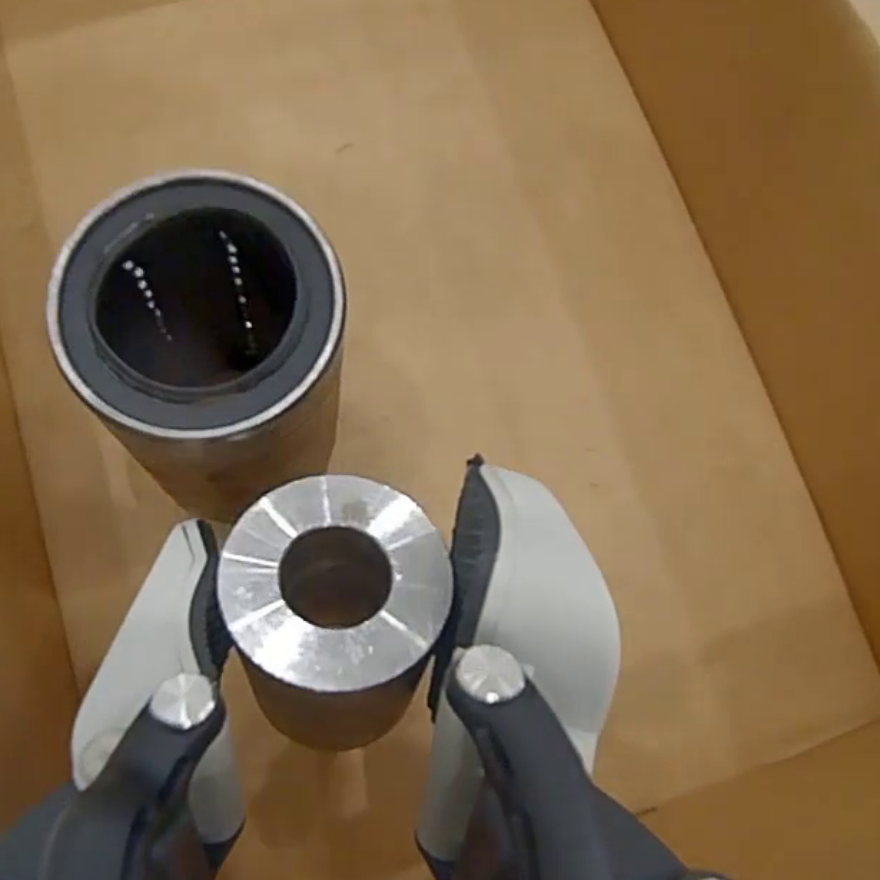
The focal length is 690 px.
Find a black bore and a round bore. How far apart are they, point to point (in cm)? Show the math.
Black bore: pixel (198, 336), depth ≈ 14.2 cm
Round bore: pixel (334, 654), depth ≈ 10.3 cm
Offset across the image ≈ 6.5 cm
Depth offset = 14.2 - 10.3 = 3.9 cm
Distance = sqrt(offset across the image^2 + depth offset^2) = sqrt(6.5^2 + 3.9^2) = 7.6 cm
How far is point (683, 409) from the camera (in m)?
0.185
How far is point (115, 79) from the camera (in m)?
0.200
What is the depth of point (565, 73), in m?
0.204
